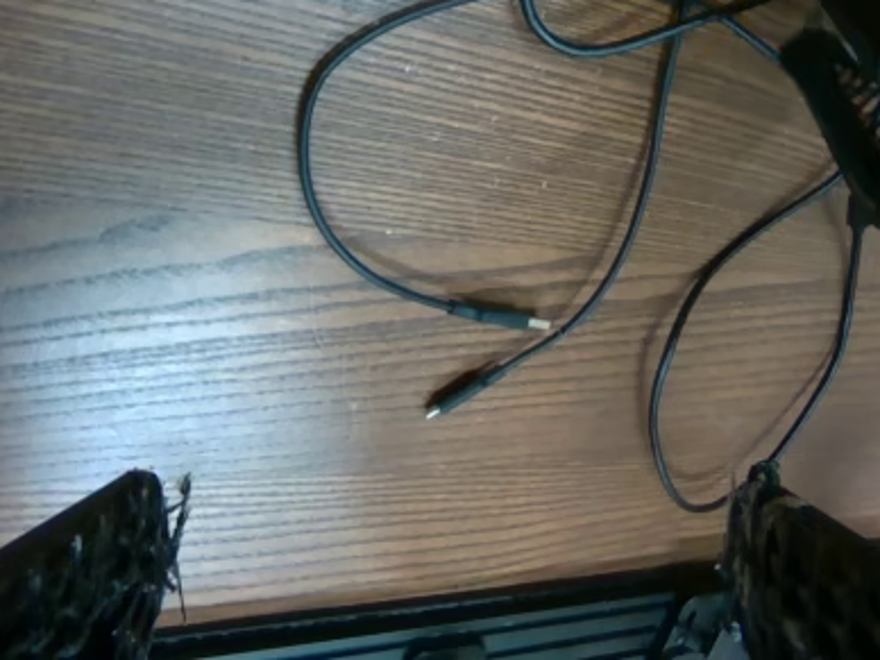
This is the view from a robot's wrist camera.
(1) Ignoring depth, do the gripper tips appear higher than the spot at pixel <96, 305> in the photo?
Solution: No.
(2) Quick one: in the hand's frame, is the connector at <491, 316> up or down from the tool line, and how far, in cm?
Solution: It's 9.7 cm down in the gripper's frame.
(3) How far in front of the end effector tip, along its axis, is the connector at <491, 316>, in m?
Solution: I'd say 0.211 m.
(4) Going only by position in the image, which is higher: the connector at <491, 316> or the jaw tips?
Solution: In the image, the connector at <491, 316> appears higher than the jaw tips.
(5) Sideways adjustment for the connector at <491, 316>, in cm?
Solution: Around 1.4 cm right.
